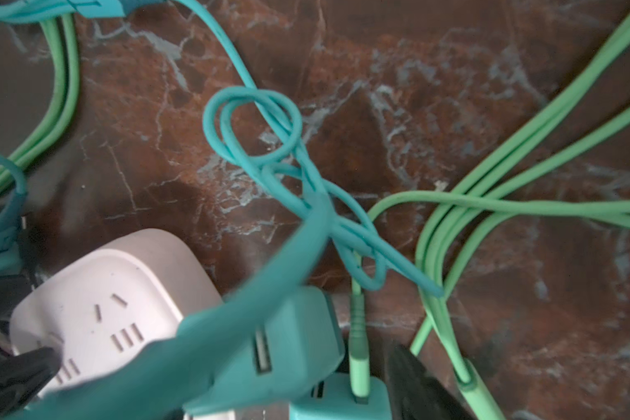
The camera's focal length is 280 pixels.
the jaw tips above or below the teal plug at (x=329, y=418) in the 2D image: Above.
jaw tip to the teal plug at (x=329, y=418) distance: 0.039 metres.
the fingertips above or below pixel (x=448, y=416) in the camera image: Above.
